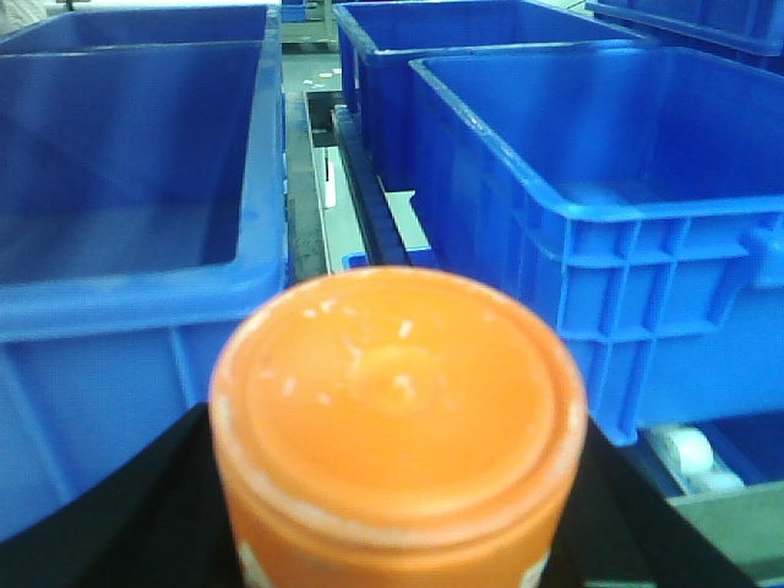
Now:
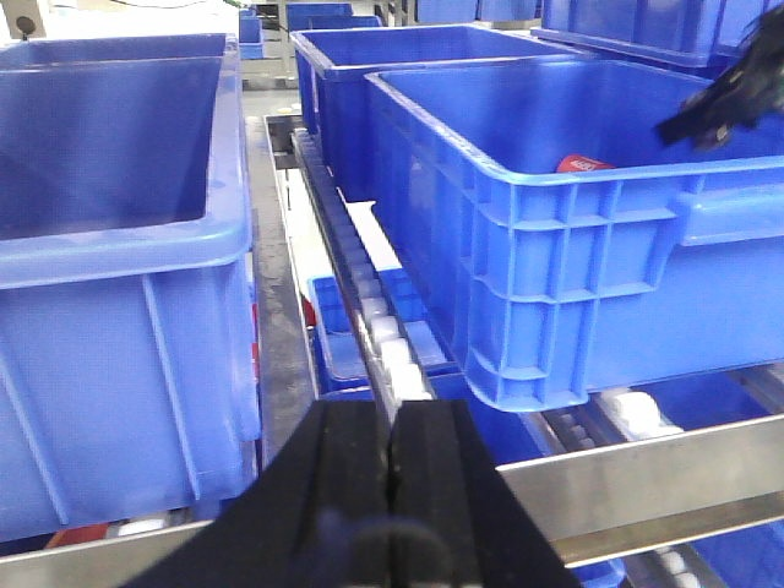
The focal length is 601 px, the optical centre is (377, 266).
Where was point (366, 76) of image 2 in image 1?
[410, 63]
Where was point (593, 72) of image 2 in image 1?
[655, 62]
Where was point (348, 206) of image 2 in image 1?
[387, 195]
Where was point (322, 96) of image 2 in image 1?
[364, 77]
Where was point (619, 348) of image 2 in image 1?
[674, 386]
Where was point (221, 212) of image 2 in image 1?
[253, 253]
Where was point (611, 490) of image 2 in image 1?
hidden
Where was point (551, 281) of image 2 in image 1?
[605, 319]
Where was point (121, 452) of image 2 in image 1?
hidden
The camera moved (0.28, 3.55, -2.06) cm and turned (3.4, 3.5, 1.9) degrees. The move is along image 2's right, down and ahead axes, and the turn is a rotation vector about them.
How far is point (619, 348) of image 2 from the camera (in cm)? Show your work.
Match in image 1: (674, 386)
Lens distortion: small
With the camera's turn undone = (674, 386) rotated by (-3.4, -3.5, -1.9) degrees = (637, 410)
Disparity in y = 410 - 348 = 62 px
Pixels from centre = 410 - 266 = 144 px
Depth = (focal length · move down - pixels from centre · move ahead) / disparity = (601 · 3.55 - 144 · (-2.06)) / 62 = (2133.55 - (-296.64)) / 62 = 2430.19 / 62 = 39.2 cm
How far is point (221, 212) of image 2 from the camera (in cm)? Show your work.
Match in image 1: (253, 253)
Lens distortion: small
With the camera's turn undone = (253, 253) rotated by (-3.4, -3.5, -1.9) degrees = (214, 294)
Disparity in y = 294 - 212 = 82 px
Pixels from centre = 294 - 266 = 28 px
Depth = (focal length · move down - pixels from centre · move ahead) / disparity = (601 · 3.55 - 28 · (-2.06)) / 82 = (2133.55 - (-57.68)) / 82 = 2191.23 / 82 = 26.7 cm
